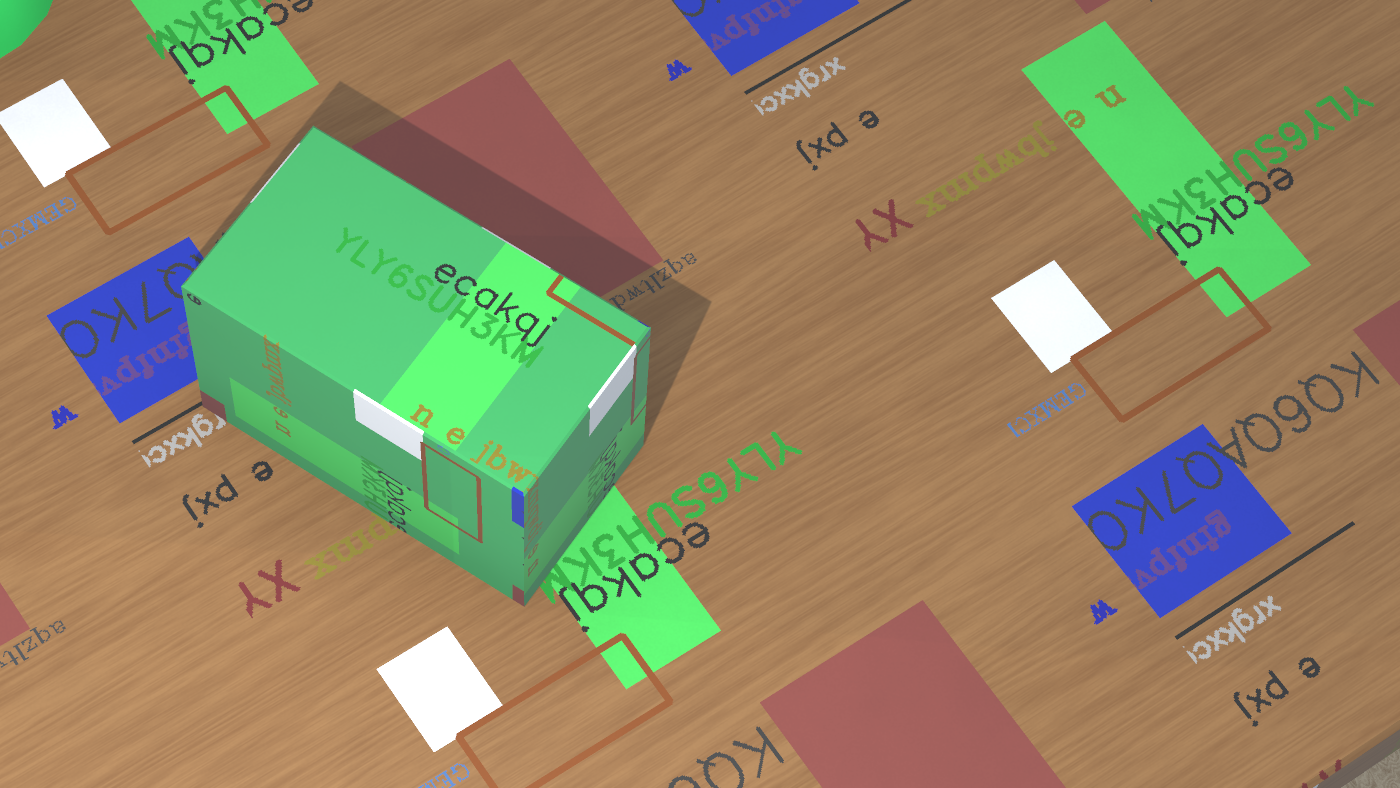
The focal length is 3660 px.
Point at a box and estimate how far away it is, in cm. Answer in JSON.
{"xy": [418, 363], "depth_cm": 103.8}
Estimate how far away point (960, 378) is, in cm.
113.3
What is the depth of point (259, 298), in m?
1.04
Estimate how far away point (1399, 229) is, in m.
1.16
